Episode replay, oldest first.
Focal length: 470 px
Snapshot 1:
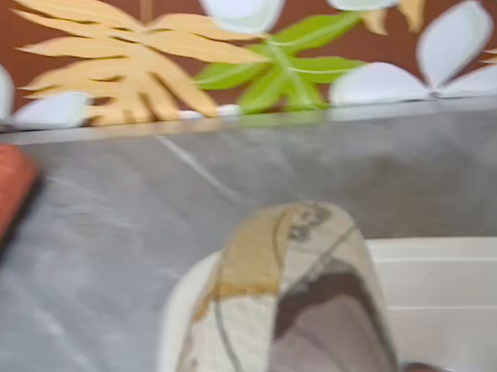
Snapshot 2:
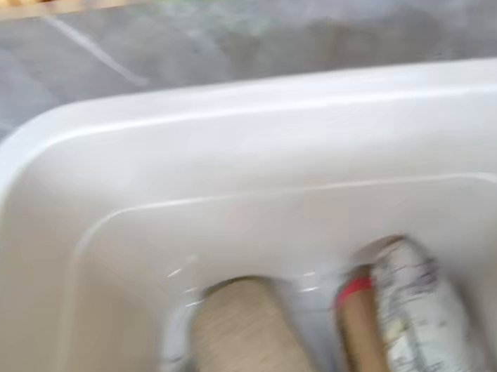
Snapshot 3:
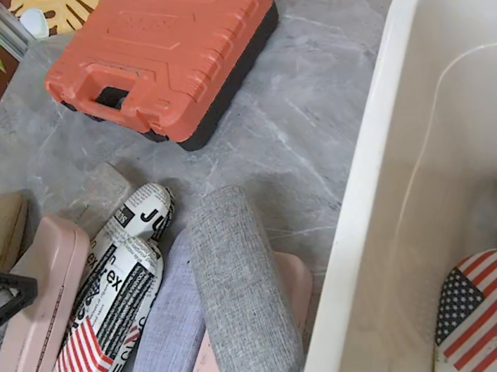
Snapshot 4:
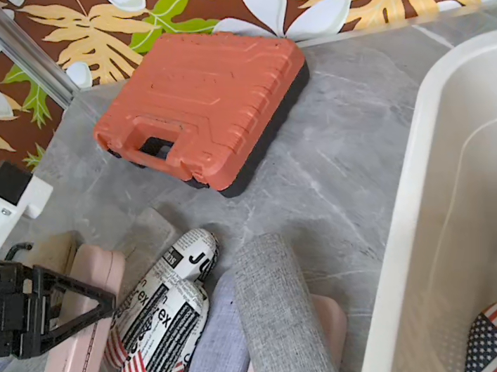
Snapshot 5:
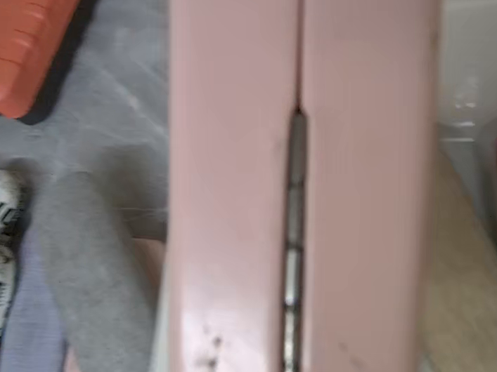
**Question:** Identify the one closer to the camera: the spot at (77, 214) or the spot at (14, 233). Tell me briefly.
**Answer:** The spot at (77, 214) is nearer the lens.

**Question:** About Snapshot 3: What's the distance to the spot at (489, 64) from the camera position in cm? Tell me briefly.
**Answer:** It's 26.5 centimetres away.

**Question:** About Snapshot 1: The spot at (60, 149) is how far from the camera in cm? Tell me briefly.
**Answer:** Roughly 54.0 centimetres from the viewpoint.

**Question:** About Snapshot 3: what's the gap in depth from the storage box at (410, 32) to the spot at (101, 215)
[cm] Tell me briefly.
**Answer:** Approximately 26.2 centimetres.

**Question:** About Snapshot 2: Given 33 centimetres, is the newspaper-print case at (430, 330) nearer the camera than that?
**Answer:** Yes.

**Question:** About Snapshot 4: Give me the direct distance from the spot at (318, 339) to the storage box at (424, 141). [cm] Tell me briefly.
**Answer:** roughly 16.3 centimetres

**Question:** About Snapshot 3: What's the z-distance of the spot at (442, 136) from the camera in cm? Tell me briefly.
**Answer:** It's roughly 26.3 centimetres from the lens.

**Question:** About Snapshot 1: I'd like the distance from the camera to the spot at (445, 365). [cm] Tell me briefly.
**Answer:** Its depth is about 33.7 centimetres.

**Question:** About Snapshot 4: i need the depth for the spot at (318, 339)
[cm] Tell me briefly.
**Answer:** Maybe 34.2 centimetres.

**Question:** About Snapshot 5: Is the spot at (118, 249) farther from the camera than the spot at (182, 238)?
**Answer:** Yes.

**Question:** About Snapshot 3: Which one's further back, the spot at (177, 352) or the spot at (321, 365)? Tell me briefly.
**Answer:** Looks like the spot at (177, 352).

